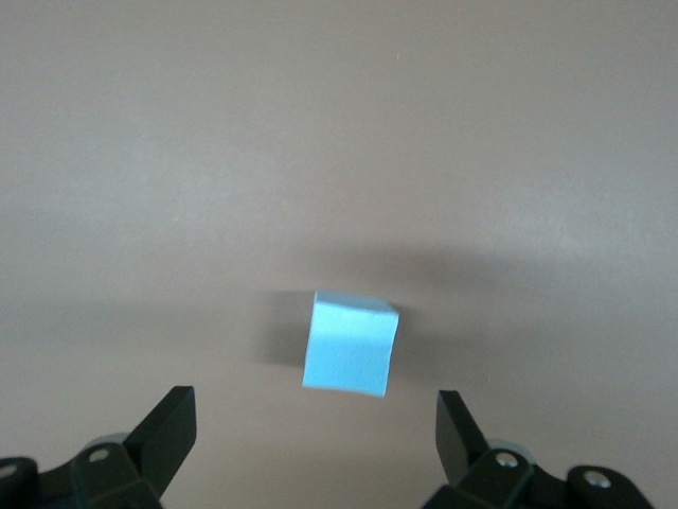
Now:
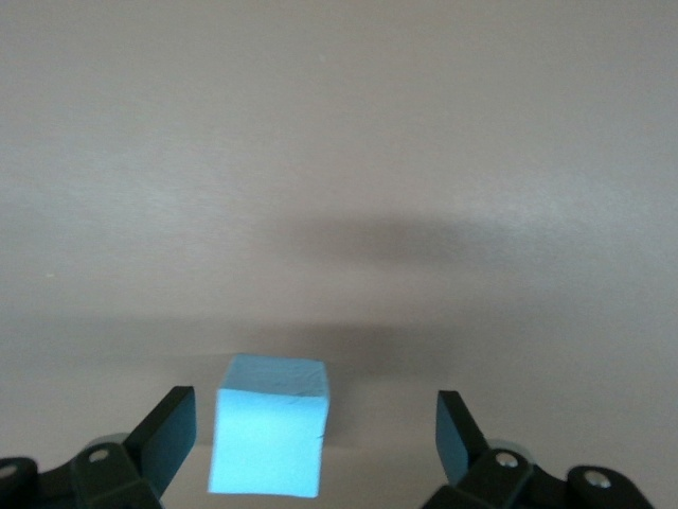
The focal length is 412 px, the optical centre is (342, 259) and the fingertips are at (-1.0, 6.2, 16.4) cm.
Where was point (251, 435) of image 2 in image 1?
[337, 341]
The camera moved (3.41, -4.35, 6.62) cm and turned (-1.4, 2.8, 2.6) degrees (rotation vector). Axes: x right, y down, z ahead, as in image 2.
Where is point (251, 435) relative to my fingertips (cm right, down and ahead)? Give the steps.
In image 1: (337, 341)
Lens distortion: small
Without the rotation = (337, 341) rotated by (1.4, -2.8, -2.6) degrees = (320, 331)
Parallax in y = 331 − 435 = -104 px
Pixels from centre = 331 − 259 = 72 px
Depth = (focal length × move down − pixels from centre × move ahead) / parallax = (412 × (-4.35) − 72 × 6.62) / (-104) = (-1792.2 − 476.64) / (-104) = -2268.84 / (-104) = 21.8 cm
Right of the camera = (x − centre x) × depth / focal length = (251 − 342) × 21.8 / 412 = -4.8 cm
Down from the camera = (y − centre y) × depth / focal length = (435 − 259) × 21.8 / 412 = 9.3 cm
Offset = (right, down, depth) − fingertips = (-4.8, 9.3, 21.8) − (-1.0, 6.2, 16.4) = (-3.8, 3.1, 5.4) cm
Between the fingers? no
